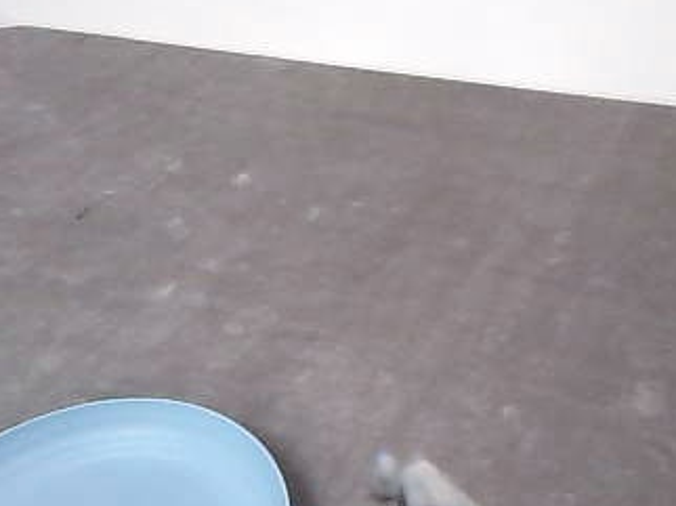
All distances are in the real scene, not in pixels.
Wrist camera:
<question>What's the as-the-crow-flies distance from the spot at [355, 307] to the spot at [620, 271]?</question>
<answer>approx. 0.173 m</answer>
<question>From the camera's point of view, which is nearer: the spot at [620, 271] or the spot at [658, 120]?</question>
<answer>the spot at [620, 271]</answer>
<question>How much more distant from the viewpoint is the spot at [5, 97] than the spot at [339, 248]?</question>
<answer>approx. 0.263 m</answer>
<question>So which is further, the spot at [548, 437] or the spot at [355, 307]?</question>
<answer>the spot at [355, 307]</answer>
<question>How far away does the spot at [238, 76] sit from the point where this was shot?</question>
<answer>approx. 0.911 m</answer>
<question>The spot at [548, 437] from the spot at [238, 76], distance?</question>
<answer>approx. 0.533 m</answer>
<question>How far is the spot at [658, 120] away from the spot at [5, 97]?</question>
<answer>approx. 0.595 m</answer>
